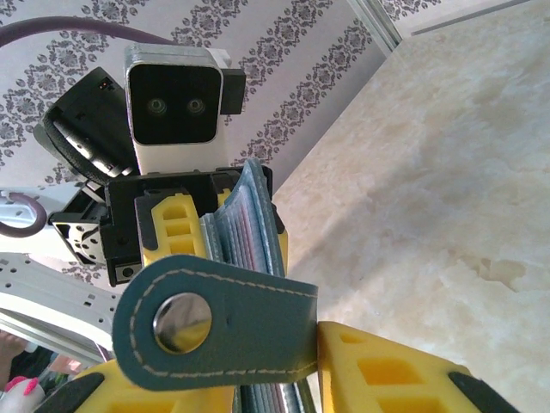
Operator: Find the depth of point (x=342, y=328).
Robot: The depth is 84 mm.
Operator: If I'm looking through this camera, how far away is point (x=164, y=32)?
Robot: That's 667 mm.
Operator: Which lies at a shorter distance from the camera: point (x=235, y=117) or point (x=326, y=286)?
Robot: I'd say point (x=326, y=286).
